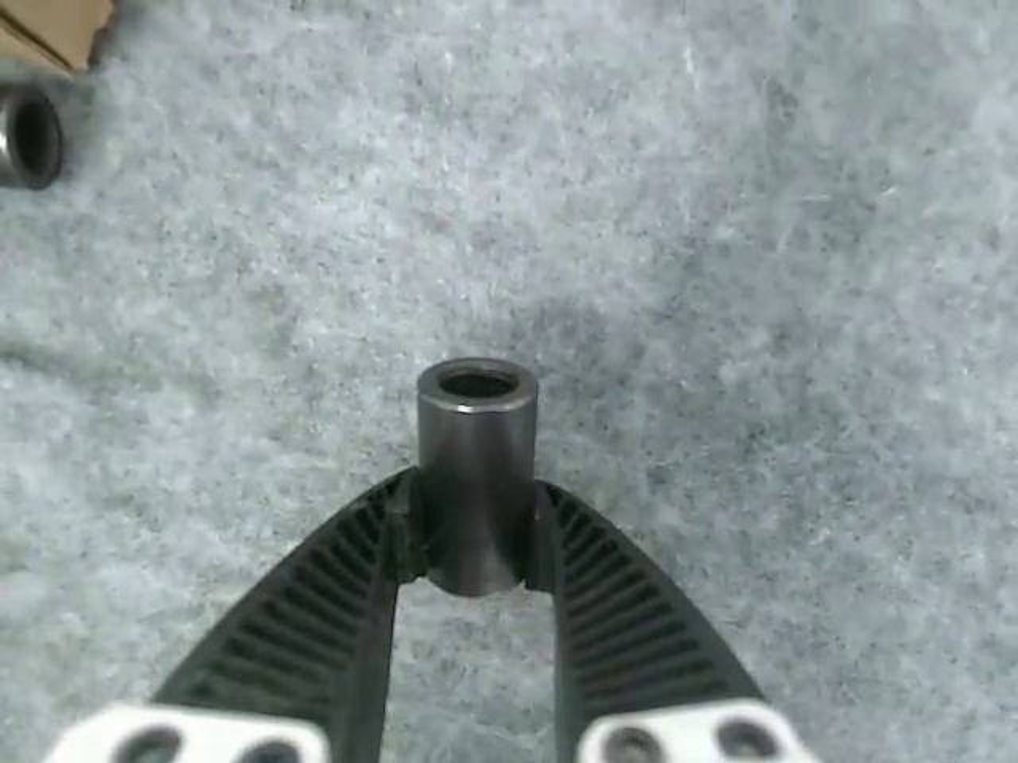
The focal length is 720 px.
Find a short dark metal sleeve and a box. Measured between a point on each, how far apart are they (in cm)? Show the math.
Short dark metal sleeve: pixel (474, 401), depth ~ 11.1 cm
Box: pixel (43, 32), depth ~ 12.0 cm
Gap across the image ~ 9.6 cm
Depth gap = 12.0 - 11.1 = 0.9 cm
Distance = sqrt(gap across the image**2 + depth gap**2) = sqrt(9.6**2 + 0.9**2) = 9.6 cm
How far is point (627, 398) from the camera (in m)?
0.145
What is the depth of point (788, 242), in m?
0.148
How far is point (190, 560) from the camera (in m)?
0.137
